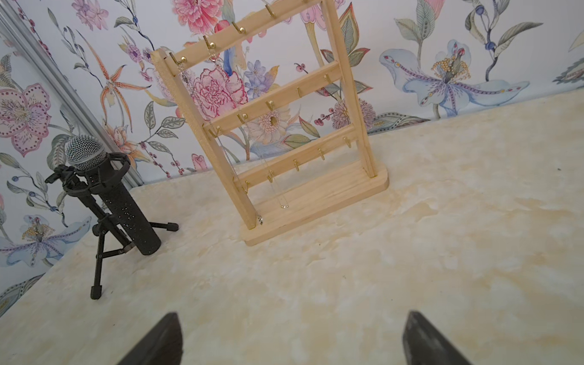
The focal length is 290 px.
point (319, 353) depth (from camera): 29 cm
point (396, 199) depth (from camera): 41 cm
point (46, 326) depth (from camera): 51 cm
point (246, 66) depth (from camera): 59 cm
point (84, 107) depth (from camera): 80 cm
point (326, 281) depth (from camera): 35 cm
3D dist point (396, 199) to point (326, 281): 15 cm
